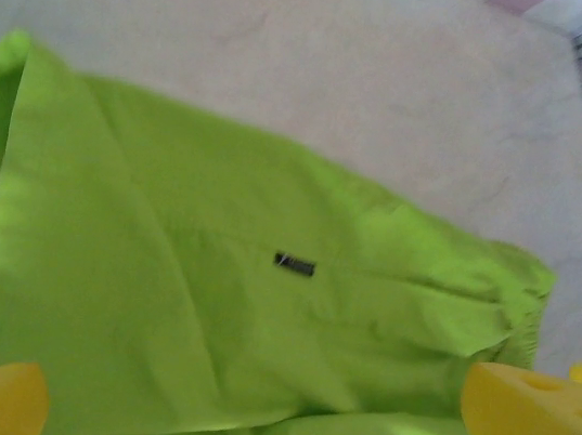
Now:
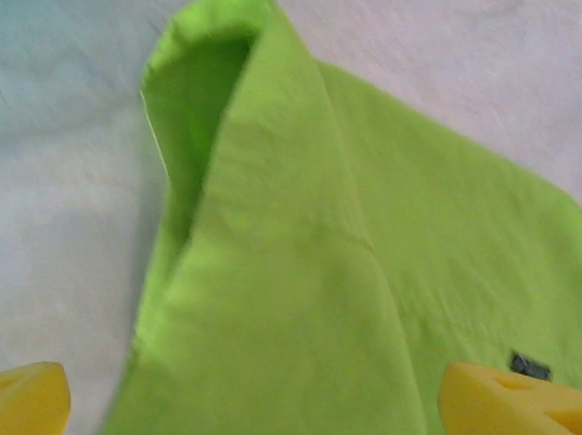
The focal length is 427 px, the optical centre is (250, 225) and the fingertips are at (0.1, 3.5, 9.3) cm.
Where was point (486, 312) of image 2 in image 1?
[248, 224]
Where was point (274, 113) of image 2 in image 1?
[45, 102]
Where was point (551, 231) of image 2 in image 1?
[296, 170]
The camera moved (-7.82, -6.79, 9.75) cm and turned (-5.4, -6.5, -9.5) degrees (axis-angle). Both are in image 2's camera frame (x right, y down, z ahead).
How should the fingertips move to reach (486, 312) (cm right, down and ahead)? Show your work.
In image 1: (248, 224)
Lens distortion: small
Corrected for the turn = (248, 224) rotated by (5.4, 6.5, 9.5) degrees = (300, 187)
Shift in x = 300 - 486 = -186 px
Pixels from centre = 300 - 250 = 50 px
Depth = (focal length * move right - pixels from centre * move ahead) / shift = (427 * (-7.82) - 50 * 9.75) / (-186) = (-3339.14 - 487.5) / (-186) = -3826.64 / (-186) = 20.6 cm
Right of the camera = (x - centre x) * depth / focal length = (486 - 250) * 20.6 / 427 = 11.4 cm
Down from the camera = (y - centre y) * depth / focal length = (312 - 225) * 20.6 / 427 = 4.2 cm
From the fingertips = (right, down, depth) - fingertips = (11.4, 4.2, 20.6) - (0.1, 3.5, 9.3) = (11.3, 0.7, 11.3) cm
Would the fingertips close on that exact spot? no
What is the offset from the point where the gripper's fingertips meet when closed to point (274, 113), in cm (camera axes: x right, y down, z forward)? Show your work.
In image 1: (45, 102)
Lens distortion: small
Corrected for the turn = (45, 102) rotated by (5.4, 6.5, 9.5) degrees = (121, 35)
Shift in x = 121 - 274 = -153 px
Pixels from centre = 121 - 250 = -129 px
Depth = (focal length * move right - pixels from centre * move ahead) / shift = (427 * (-7.82) - (-129) * 9.75) / (-153) = (-3339.14 - (-1257.75)) / (-153) = -2081.39 / (-153) = 13.6 cm
Right of the camera = (x - centre x) * depth / focal length = (274 - 250) * 13.6 / 427 = 0.8 cm
Down from the camera = (y - centre y) * depth / focal length = (113 - 225) * 13.6 / 427 = -3.6 cm
From the fingertips = (right, down, depth) - fingertips = (0.8, -3.6, 13.6) - (0.1, 3.5, 9.3) = (0.7, -7.1, 4.3) cm
Would the fingertips close on that exact spot? no
